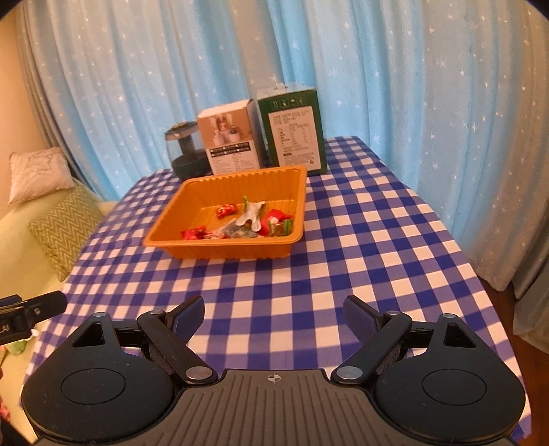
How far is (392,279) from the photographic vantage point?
1.076 feet

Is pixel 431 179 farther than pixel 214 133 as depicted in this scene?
Yes

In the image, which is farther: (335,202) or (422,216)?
(335,202)

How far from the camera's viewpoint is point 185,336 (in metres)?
0.098

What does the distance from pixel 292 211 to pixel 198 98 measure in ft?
2.139

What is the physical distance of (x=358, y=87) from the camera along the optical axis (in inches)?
26.11

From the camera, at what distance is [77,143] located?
1094mm

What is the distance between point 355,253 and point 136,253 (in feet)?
1.435

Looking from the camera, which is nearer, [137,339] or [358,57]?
[137,339]

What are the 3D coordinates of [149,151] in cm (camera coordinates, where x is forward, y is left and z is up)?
(106.4, 59.1, 40.5)

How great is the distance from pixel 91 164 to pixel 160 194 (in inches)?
37.61

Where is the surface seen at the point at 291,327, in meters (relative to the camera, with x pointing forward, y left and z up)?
(0.309, -0.021, -0.114)

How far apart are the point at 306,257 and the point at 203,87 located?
2.521ft

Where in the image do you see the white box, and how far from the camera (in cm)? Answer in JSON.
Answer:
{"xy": [230, 141], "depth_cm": 61.4}

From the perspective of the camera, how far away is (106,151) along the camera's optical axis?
1.121 meters

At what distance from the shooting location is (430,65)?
1.799ft

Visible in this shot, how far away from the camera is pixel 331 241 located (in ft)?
1.359

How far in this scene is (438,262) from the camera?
326 millimetres
